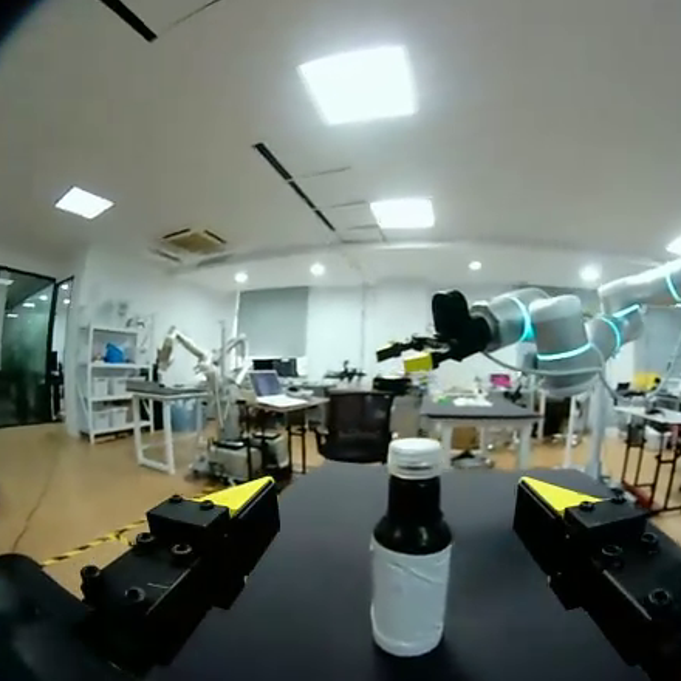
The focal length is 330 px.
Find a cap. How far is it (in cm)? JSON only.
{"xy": [415, 455], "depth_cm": 21.7}
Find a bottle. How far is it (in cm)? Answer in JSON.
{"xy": [412, 536], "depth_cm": 19.9}
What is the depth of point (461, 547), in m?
0.405
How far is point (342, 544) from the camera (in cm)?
42.4
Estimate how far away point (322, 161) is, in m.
1.789
